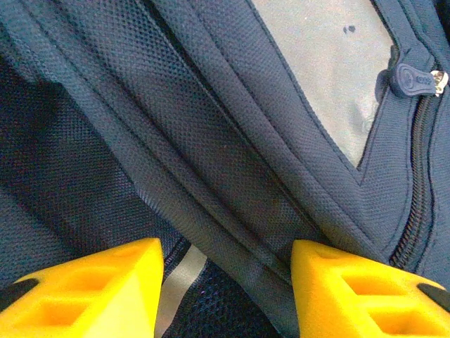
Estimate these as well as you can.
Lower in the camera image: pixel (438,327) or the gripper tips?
Pixel (438,327).
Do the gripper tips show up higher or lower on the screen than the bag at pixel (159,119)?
Lower.
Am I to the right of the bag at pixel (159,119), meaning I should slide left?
Yes.
